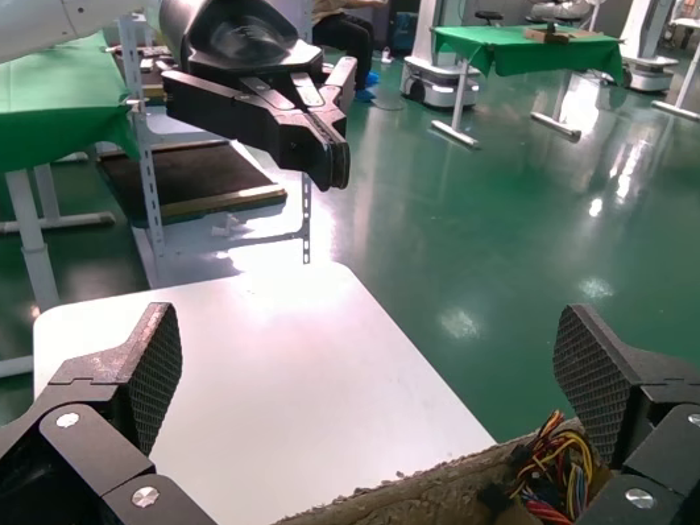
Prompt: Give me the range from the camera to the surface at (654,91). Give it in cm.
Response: That's 599.2 centimeters.

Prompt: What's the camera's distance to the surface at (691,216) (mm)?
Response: 3202 millimeters, roughly.

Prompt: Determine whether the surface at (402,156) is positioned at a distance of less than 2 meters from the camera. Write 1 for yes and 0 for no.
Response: 0

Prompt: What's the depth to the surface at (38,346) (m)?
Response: Somewhere near 0.882 meters.

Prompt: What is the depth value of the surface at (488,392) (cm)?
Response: Its depth is about 189.4 centimeters.

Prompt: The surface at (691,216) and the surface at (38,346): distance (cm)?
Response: About 332.8 centimeters.

